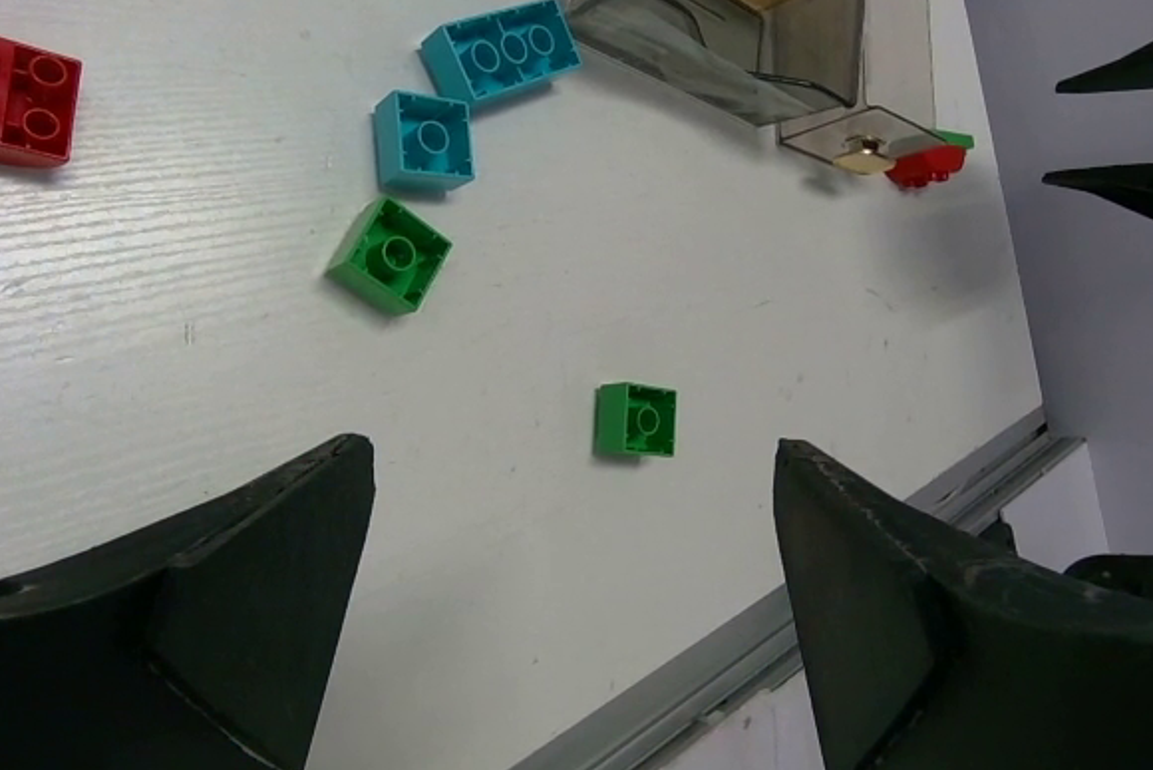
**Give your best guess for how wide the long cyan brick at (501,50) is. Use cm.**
3.1 centimeters

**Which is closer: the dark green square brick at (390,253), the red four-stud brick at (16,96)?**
The red four-stud brick

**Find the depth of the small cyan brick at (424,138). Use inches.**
12.1 inches

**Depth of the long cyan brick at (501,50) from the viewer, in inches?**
12.7 inches

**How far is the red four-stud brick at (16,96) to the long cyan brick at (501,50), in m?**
0.171 meters

